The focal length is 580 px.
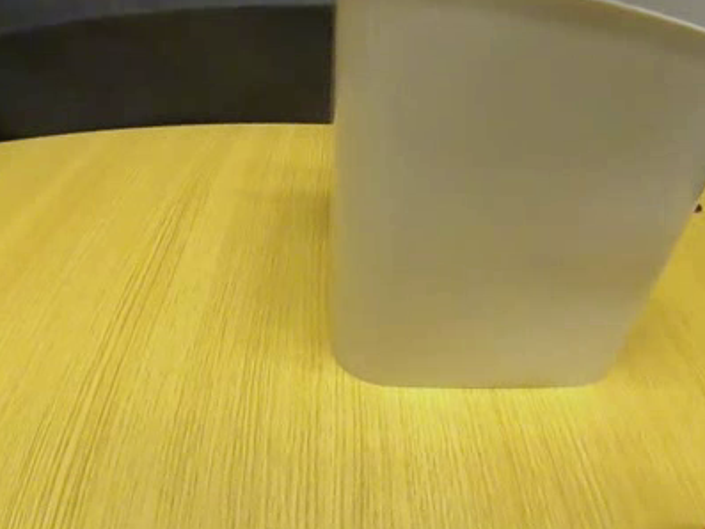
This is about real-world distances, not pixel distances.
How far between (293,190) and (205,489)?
0.322 metres

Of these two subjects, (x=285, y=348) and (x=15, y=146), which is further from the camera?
(x=15, y=146)

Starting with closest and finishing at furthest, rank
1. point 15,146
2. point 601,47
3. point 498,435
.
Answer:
point 601,47 < point 498,435 < point 15,146

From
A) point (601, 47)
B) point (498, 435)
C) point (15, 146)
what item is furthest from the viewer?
point (15, 146)

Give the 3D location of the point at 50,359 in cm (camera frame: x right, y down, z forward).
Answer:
(-17.0, 5.1, 28.4)

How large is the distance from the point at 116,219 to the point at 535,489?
372mm

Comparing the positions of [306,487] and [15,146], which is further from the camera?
[15,146]

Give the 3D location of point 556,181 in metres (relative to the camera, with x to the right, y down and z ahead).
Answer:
(0.080, -0.040, 0.217)

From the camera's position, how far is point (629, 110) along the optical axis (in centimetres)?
19.6

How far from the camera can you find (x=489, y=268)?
0.797 feet

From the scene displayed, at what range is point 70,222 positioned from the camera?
16.63 inches

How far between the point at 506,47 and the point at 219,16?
0.538m

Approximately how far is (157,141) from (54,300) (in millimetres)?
326

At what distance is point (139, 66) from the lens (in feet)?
2.109

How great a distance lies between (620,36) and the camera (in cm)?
17.6

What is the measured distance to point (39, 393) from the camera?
0.856 feet

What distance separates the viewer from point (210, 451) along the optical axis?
23.6 centimetres

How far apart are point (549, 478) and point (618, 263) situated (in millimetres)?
117

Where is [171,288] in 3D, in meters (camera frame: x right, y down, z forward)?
(-0.114, 0.013, 0.347)

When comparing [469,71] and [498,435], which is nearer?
[469,71]

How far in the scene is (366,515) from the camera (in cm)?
21.0

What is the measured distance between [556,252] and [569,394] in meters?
0.100

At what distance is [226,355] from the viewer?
29.5 cm
